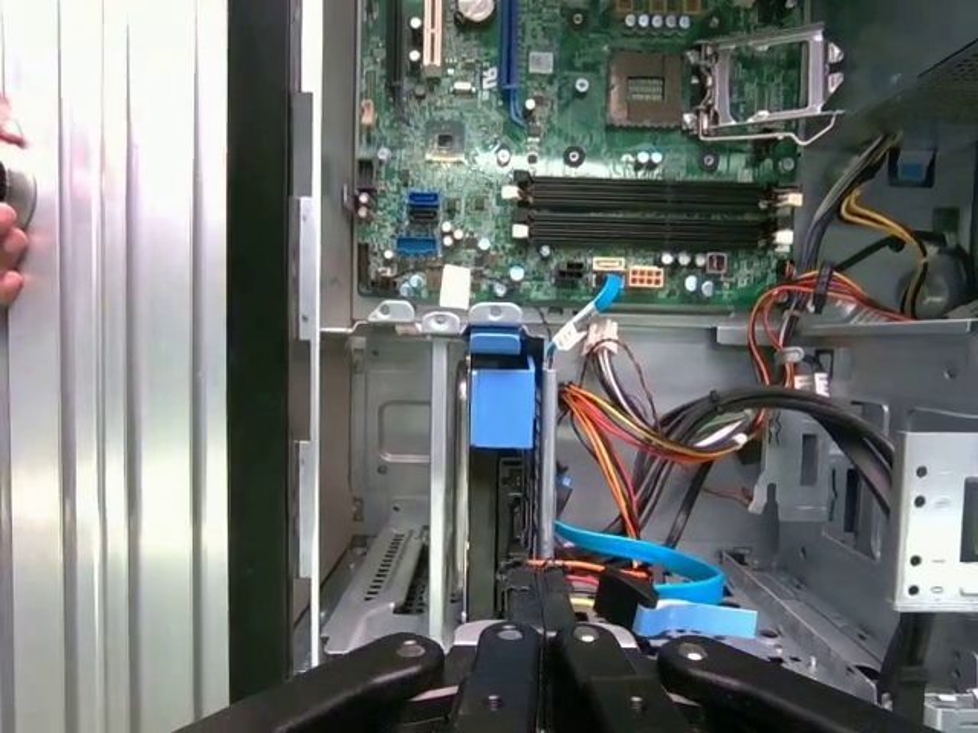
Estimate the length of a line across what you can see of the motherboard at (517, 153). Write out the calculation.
Actual size ≈ 24.3 cm
Opposite edges: (358, 152), (797, 155)
Size in pixels = √((797 - 358)² + (155 - 152)²) = 439 px
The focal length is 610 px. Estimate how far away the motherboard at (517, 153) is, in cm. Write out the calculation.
Depth = focal length × actual size / size in pixels = 610 × 24.3 / 439 = 33.8 cm
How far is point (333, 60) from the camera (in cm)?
28.5
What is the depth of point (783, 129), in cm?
32.2
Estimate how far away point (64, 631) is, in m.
0.36
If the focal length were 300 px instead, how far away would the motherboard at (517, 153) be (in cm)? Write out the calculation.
Depth = focal length × actual size / size in pixels = 300 × 24.3 / 439 = 16.6 cm
